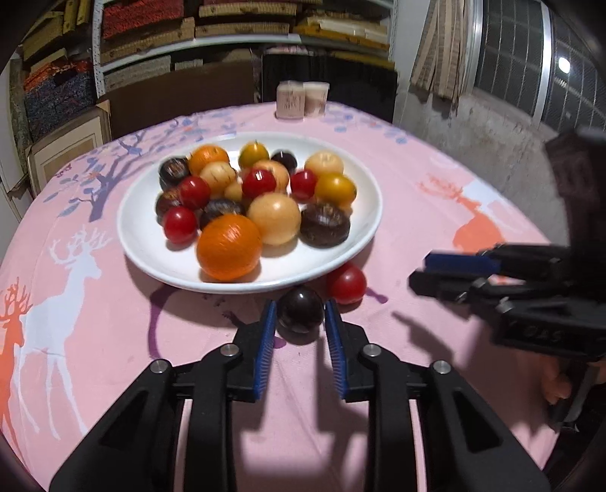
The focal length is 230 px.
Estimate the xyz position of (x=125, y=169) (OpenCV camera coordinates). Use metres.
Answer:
(-0.293, -0.135, 0.294)

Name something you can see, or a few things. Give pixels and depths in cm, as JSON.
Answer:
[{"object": "white plate", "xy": [142, 248], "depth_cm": 15.6}, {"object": "red tomato", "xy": [347, 284], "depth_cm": 15.0}, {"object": "small dark round fruit", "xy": [300, 309], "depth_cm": 12.9}]

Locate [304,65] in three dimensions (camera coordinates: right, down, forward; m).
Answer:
(0.027, -1.038, 1.012)

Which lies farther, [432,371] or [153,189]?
[153,189]

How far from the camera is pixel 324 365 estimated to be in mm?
132

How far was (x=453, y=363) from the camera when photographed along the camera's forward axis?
5.05 inches

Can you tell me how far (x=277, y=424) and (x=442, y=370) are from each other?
0.307 ft

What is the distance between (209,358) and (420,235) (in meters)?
0.226

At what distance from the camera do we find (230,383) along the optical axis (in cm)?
6.5

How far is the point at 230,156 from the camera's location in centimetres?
28.7

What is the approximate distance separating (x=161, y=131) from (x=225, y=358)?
0.552 meters

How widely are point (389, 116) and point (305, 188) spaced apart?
5.693 ft

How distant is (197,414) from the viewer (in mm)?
48

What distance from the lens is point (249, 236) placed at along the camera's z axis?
5.77 inches

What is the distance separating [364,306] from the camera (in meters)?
0.162

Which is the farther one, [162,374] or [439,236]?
[439,236]

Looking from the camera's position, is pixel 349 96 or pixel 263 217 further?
pixel 349 96

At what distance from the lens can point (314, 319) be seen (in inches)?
5.19
